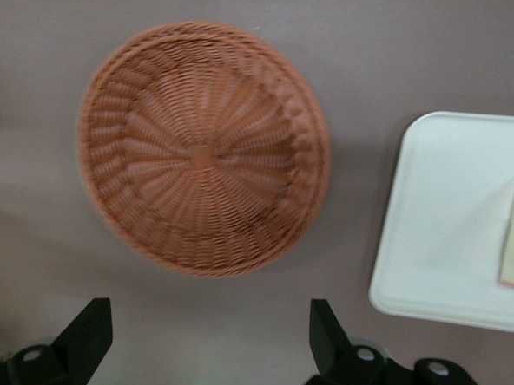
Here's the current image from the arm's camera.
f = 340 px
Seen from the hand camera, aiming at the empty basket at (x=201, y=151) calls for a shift up.
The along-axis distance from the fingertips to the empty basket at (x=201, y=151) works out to 268 millimetres.
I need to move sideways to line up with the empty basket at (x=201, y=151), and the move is 32 millimetres left.
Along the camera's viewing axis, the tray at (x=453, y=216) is 405 millimetres out.
